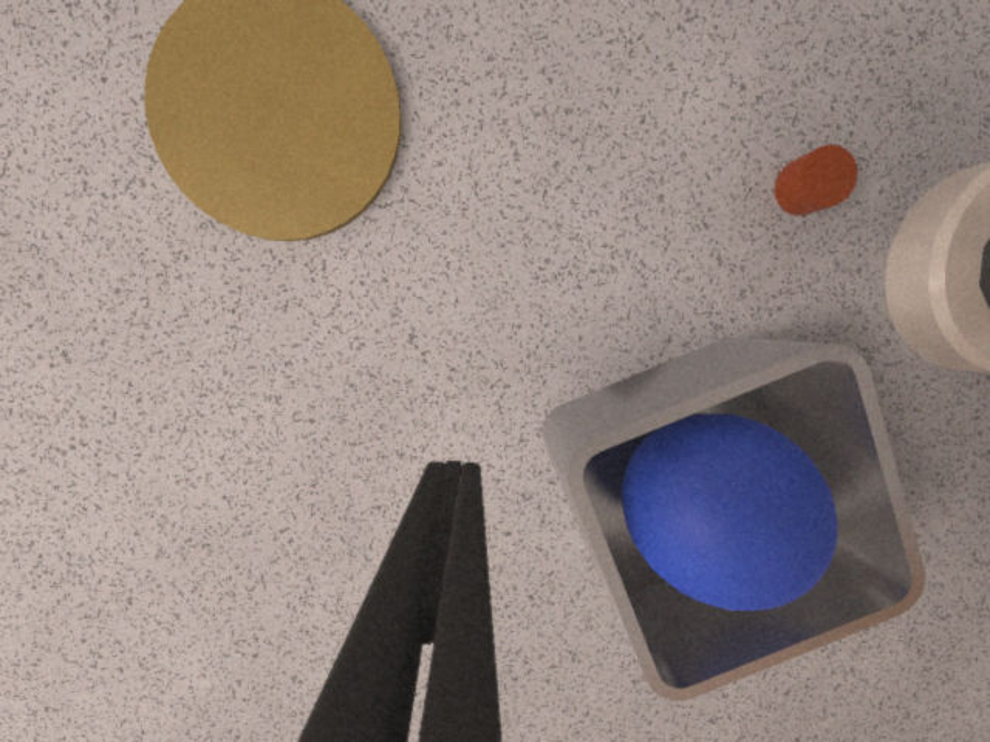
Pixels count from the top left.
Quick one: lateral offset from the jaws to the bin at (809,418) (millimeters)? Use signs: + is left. -131
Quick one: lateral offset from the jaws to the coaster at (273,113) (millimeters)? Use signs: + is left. 77
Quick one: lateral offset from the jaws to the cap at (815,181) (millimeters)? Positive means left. -134
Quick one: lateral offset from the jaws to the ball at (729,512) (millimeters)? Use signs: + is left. -78
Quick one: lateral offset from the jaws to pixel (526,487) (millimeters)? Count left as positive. -23
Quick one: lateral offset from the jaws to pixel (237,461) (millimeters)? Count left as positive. 103
